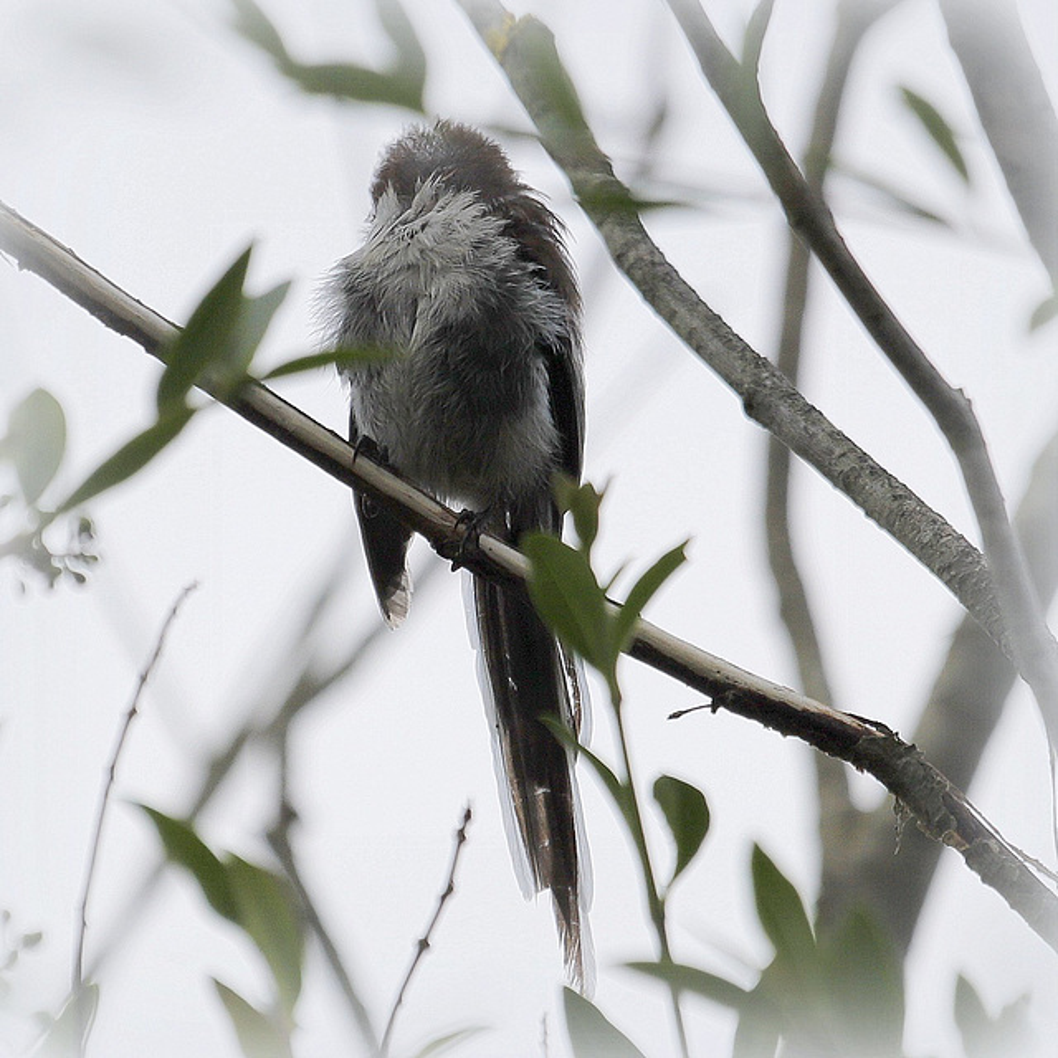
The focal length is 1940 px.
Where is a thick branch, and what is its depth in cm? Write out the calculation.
Pixel: (713, 333)
Edges: (460, 0), (1005, 650)
Size in pixels = √((1005 - 460)² + (650 - 0)²) = 848 px
True size ≈ 14.3 cm
Distance from the camera = focal length · true size / size in pixels = 1940 · 14.3 / 848 = 32.7 cm
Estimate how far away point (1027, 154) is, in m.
0.312
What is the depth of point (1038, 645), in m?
0.272
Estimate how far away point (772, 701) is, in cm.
35.0
